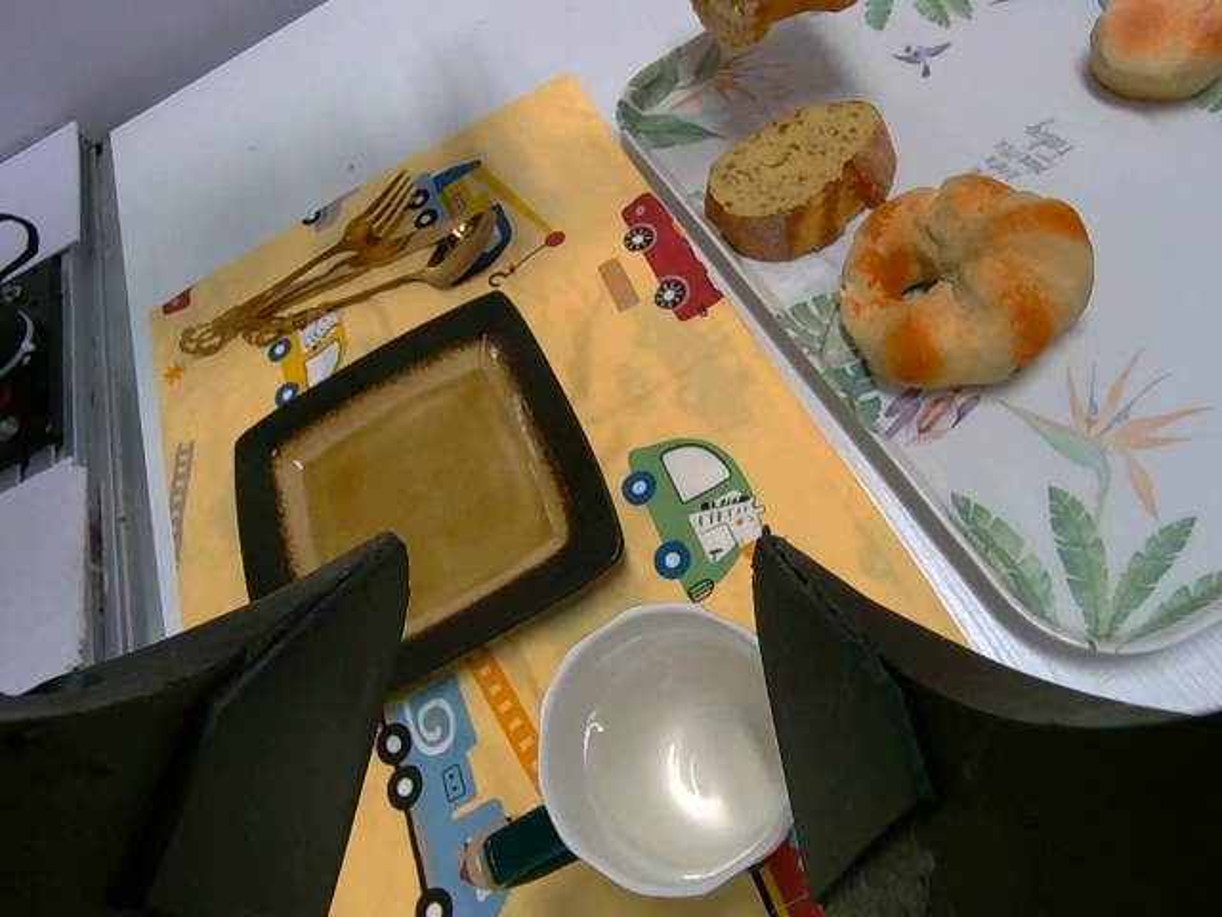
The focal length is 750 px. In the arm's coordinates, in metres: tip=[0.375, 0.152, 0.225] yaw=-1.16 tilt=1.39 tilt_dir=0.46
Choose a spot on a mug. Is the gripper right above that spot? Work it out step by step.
Mug: pixel (659, 755)
Spot straight below the gripper: (679, 678)
Error right in the image ≈ -0.009 m
Error up in the image ≈ -0.022 m
Image right, in the arm's axes = (cos(yaw), sin(yaw)) = (cos(-1.16), sin(-1.16)) = (0.399, -0.917)
Image up, in the arm's axes = (-sin(yaw), cos(yaw)) = (0.917, 0.399)
Move = error right × image right + error up × image up = -0.009 × (0.399, -0.917) + (-0.022) × (0.917, 0.399) = (-0.024, -0.001) m
Goal = tip + move = (0.375, 0.152) + (-0.024, -0.001) = (0.351, 0.151) m
Distance to move = √((-0.024)² + (-0.001)²) = 0.024 m
Lined up (within 0.02 m)? 0.024 ≥ 0.02, so no
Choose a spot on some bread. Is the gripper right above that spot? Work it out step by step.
Bread: pixel (1003, 253)
Spot straight below the gripper: (679, 678)
Error right in the image ≈ 0.147 m
Error up in the image ≈ 0.184 m
Image right, in the arm's axes = (cos(yaw), sin(yaw)) = (cos(-1.16), sin(-1.16)) = (0.399, -0.917)
Image up, in the arm's axes = (-sin(yaw), cos(yaw)) = (0.917, 0.399)
Move = error right × image right + error up × image up = 0.147 × (0.399, -0.917) + 0.184 × (0.917, 0.399) = (0.227, -0.061) m
Goal = tip + move = (0.375, 0.152) + (0.227, -0.061) = (0.602, 0.091) m
Distance to move = √(0.227² + (-0.061)²) = 0.235 m
Lined up (within 0.02 m)? 0.235 ≥ 0.02, so no
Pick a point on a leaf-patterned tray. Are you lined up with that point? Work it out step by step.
Leaf-patterned tray: pixel (1066, 472)
Spot straight below the gripper: (679, 678)
Error right in the image ≈ 0.163 m
Error up in the image ≈ 0.099 m
Image right, in the arm's axes = (cos(yaw), sin(yaw)) = (cos(-1.16), sin(-1.16)) = (0.399, -0.917)
Image up, in the arm's axes = (-sin(yaw), cos(yaw)) = (0.917, 0.399)
Move = error right × image right + error up × image up = 0.163 × (0.399, -0.917) + 0.099 × (0.917, 0.399) = (0.156, -0.110) m
Goal = tip + move = (0.375, 0.152) + (0.156, -0.110) = (0.531, 0.042) m
Distance to move = √(0.156² + (-0.110)²) = 0.191 m
Lined up (within 0.02 m)? 0.191 ≥ 0.02, so no
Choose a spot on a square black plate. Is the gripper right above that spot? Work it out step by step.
Square black plate: pixel (489, 319)
Spot straight below the gripper: (679, 678)
Error right in the image ≈ -0.115 m
Error up in the image ≈ 0.228 m
Image right, in the arm's axes = (cos(yaw), sin(yaw)) = (cos(-1.16), sin(-1.16)) = (0.399, -0.917)
Image up, in the arm's axes = (-sin(yaw), cos(yaw)) = (0.917, 0.399)
Move = error right × image right + error up × image up = -0.115 × (0.399, -0.917) + 0.228 × (0.917, 0.399) = (0.163, 0.196) m
Goal = tip + move = (0.375, 0.152) + (0.163, 0.196) = (0.538, 0.348) m
Distance to move = √(0.163² + 0.196²) = 0.255 m
Lined up (within 0.02 m)? 0.255 ≥ 0.02, so no
